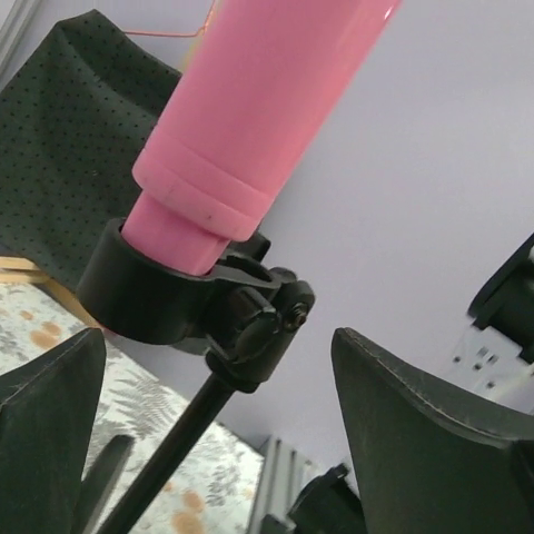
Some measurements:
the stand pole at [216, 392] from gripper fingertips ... 2 cm.
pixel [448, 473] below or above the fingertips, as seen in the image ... Below.
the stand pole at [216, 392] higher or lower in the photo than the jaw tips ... Lower.
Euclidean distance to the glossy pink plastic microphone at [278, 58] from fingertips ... 8 cm.
